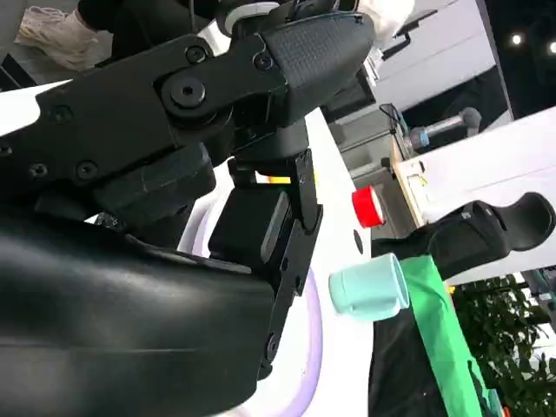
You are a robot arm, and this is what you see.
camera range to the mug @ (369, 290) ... 46 centimetres.
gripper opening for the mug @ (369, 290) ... 11 centimetres.
